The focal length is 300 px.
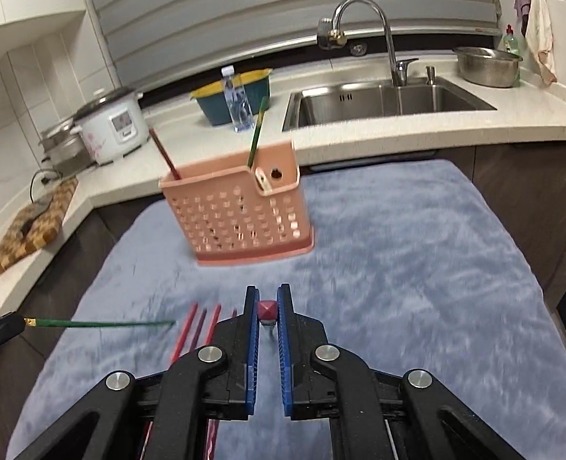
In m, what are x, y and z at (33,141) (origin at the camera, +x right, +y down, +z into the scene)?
(-1.099, -0.387, 0.936)

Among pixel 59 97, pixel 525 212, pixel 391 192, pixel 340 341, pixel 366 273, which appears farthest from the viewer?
pixel 59 97

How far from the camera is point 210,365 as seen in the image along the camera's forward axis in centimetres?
6.9

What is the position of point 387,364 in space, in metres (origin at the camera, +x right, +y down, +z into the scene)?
(0.101, 0.129, 0.255)

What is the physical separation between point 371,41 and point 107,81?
1.129 metres

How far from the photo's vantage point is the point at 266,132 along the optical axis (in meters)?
0.715

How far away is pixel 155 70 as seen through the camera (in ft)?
3.420

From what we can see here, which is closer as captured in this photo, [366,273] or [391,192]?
[366,273]

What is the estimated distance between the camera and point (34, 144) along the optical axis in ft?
3.088

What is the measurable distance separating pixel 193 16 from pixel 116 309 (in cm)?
107.5

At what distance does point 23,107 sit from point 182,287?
119.8cm

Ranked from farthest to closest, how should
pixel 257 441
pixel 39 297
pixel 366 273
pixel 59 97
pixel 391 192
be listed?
pixel 59 97, pixel 39 297, pixel 391 192, pixel 366 273, pixel 257 441

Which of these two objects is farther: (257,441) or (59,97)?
(59,97)

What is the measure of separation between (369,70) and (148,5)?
3.022ft

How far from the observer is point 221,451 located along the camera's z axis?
8.63 inches

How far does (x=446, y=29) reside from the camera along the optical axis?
2.753 feet

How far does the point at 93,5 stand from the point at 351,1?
1.084 metres

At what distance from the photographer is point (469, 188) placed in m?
0.435

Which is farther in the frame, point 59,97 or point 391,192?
point 59,97

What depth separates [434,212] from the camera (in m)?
0.407

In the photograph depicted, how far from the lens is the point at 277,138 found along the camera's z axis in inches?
25.90

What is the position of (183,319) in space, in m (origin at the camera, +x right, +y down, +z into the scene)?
(-0.130, 0.118, 0.365)

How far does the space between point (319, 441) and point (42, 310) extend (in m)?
0.672
